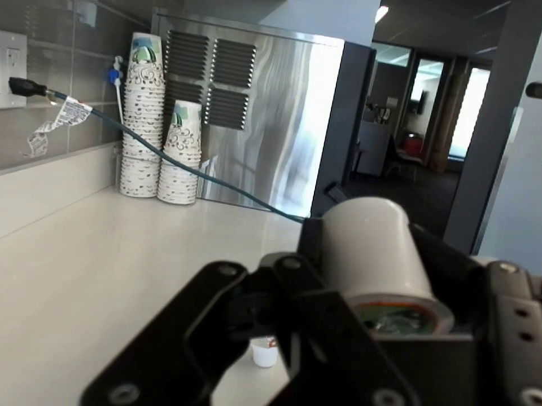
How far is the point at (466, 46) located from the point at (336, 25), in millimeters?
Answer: 4681 millimeters
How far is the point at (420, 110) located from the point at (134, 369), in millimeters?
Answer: 6287 millimeters
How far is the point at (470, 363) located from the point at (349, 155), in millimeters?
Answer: 997 millimeters
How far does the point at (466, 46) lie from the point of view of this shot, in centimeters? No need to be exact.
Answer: 514 centimeters
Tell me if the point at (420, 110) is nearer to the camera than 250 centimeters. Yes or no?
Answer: no
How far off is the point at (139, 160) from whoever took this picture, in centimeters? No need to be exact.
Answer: 98 centimeters
